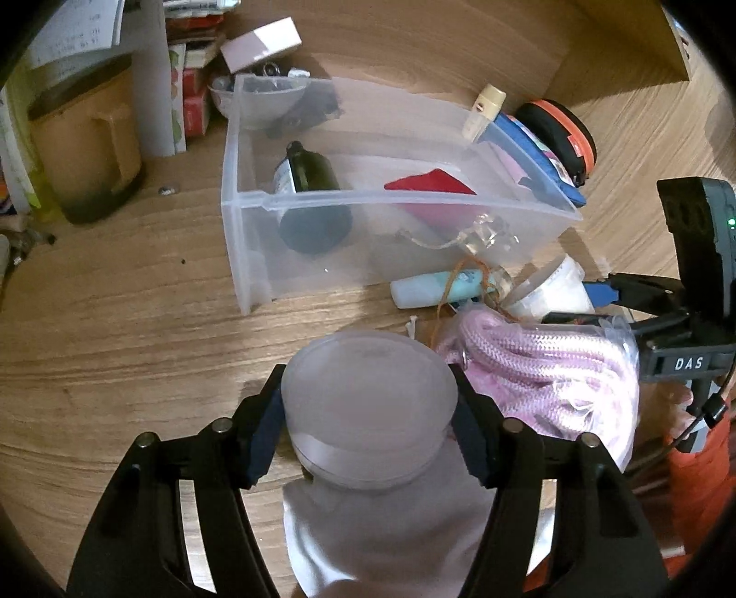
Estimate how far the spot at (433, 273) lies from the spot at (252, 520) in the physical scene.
The distance is about 172 mm.
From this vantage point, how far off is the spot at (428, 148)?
273 mm from the camera.
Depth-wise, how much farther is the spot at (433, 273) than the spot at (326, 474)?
Roughly 94 mm farther from the camera.
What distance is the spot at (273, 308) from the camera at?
It's roughly 149 mm from the lens.
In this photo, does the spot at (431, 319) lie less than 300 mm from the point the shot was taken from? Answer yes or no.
yes
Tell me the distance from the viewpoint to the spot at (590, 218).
Maybe 339 mm.
